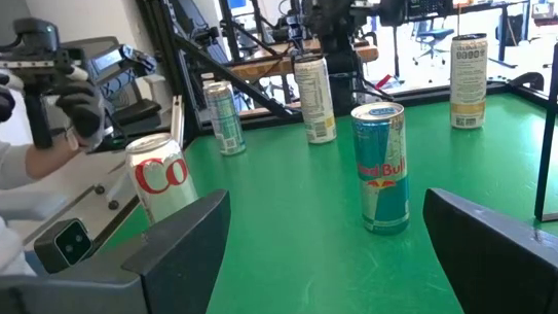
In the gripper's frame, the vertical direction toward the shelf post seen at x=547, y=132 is down.
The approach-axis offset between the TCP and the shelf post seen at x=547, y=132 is 199mm.
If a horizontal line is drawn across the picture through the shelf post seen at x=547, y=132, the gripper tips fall below it.
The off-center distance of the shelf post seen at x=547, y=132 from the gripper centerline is 216mm to the right.
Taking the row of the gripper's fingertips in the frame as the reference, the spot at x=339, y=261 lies below it.
